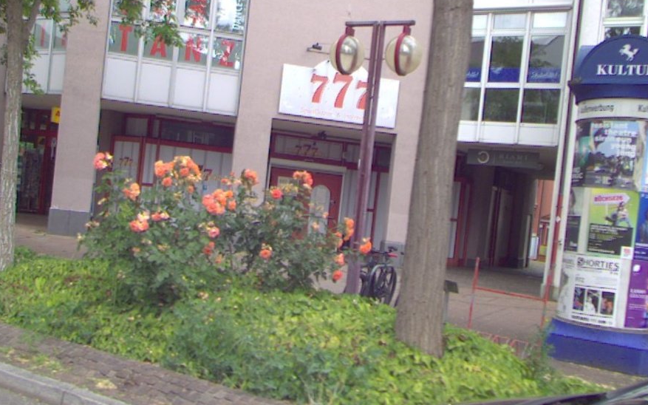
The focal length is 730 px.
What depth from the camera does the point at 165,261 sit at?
20.3 ft

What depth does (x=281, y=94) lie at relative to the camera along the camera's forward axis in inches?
711

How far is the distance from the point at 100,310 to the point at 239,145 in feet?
37.9

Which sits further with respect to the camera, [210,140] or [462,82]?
[210,140]

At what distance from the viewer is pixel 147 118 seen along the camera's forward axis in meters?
20.5

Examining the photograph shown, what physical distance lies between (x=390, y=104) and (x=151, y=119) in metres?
6.74

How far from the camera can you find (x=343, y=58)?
32.8ft

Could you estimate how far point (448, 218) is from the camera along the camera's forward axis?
20.2 ft

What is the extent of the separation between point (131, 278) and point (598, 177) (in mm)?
6306

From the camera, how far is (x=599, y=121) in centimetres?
972

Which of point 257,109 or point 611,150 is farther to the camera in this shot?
point 257,109

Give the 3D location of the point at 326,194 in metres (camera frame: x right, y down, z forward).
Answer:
(0.04, -0.24, 21.54)

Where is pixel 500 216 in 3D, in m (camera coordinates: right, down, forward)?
(6.19, 0.47, 25.91)

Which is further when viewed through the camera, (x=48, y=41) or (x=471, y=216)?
(x=471, y=216)

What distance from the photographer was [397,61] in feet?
30.8

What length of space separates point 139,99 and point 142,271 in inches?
468

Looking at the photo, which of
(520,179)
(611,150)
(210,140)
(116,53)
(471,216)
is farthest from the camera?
(520,179)

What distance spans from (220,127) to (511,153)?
804cm

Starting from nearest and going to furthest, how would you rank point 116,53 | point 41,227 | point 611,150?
point 611,150
point 116,53
point 41,227

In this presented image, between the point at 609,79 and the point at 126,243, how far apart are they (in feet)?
21.6

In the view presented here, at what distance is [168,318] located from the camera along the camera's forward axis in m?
6.24

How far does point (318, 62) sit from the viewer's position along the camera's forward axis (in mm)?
18303

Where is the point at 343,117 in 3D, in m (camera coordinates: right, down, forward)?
(0.47, -2.06, 18.39)
